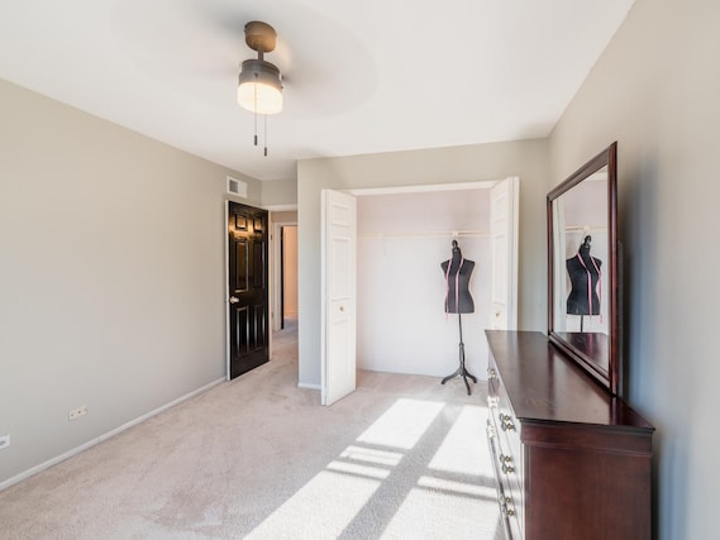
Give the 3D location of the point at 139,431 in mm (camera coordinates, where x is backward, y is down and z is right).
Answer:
(-2744, 1318, -1790)

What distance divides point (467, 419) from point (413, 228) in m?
2.18

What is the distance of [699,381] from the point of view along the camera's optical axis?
0.93 metres

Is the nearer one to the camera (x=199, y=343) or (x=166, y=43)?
(x=166, y=43)

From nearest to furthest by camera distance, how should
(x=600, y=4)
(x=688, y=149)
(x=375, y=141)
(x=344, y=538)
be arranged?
(x=688, y=149), (x=600, y=4), (x=344, y=538), (x=375, y=141)

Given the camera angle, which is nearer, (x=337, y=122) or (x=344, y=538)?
(x=344, y=538)

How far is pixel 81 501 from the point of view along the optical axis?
6.40 feet

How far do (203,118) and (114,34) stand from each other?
94 cm

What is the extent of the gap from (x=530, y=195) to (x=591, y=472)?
2.45m

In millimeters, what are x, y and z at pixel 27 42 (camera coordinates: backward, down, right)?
(-1720, -1157, -1690)

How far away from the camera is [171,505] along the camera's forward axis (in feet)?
6.27

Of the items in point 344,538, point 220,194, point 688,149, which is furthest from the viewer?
point 220,194

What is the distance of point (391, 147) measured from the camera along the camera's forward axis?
10.5ft

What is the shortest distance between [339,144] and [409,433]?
8.56ft

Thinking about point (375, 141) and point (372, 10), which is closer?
point (372, 10)

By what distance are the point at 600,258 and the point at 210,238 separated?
354 centimetres

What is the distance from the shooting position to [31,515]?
1837mm

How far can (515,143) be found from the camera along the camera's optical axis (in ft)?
9.84

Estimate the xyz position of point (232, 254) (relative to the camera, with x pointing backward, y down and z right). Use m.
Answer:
(-3.96, -0.18, -1.50)

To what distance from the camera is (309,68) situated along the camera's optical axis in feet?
6.24

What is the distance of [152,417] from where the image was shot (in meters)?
2.98

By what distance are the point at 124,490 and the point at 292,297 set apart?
622 cm

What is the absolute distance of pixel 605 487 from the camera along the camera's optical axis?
102 cm
